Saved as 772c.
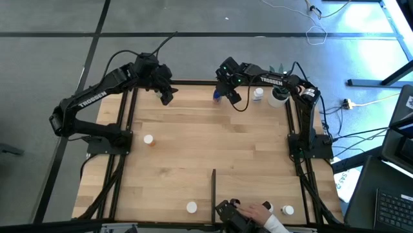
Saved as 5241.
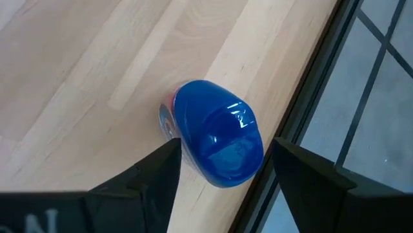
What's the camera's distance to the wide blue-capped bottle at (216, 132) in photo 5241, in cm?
approximately 11cm
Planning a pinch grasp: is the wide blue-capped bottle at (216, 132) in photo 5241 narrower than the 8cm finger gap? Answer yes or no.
yes
